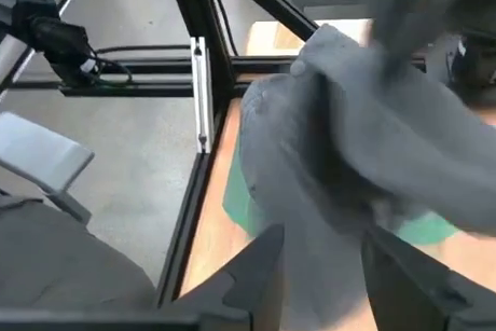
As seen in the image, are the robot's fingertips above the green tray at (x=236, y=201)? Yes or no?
no
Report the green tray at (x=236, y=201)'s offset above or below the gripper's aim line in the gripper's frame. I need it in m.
down: 0.088
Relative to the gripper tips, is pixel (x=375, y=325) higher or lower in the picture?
lower
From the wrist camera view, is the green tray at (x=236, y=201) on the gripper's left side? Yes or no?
yes
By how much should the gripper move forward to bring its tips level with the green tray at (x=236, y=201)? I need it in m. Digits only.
0.251
